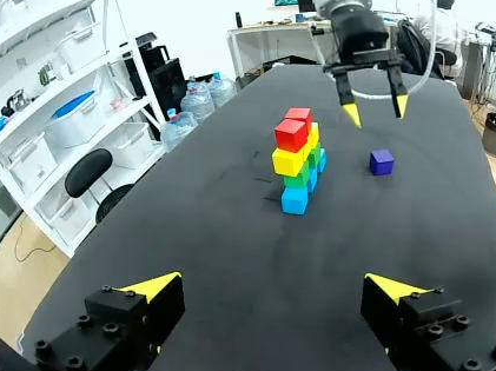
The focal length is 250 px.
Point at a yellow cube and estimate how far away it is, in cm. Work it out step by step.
Location: (288, 163)
Edge pixels: (273, 163), (304, 161)
Size in pixels = sqrt((304 - 273)^2 + (163 - 161)^2) = 31 px
Real size ≈ 4.1 cm
Distance = focal length * real size / size in pixels = 250 * 4.1 / 31 = 33.1 cm
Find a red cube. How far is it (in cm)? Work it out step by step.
Location: (290, 133)
Edge pixels: (291, 120), (291, 151)
Size in pixels = 151 - 120 = 31 px
Real size ≈ 4.0 cm
Distance = focal length * real size / size in pixels = 250 * 4.0 / 31 = 32.3 cm
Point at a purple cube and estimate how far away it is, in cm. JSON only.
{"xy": [382, 160], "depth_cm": 36.8}
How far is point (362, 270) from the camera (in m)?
0.275
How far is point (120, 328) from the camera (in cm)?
5.6
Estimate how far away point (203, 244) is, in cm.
34.2
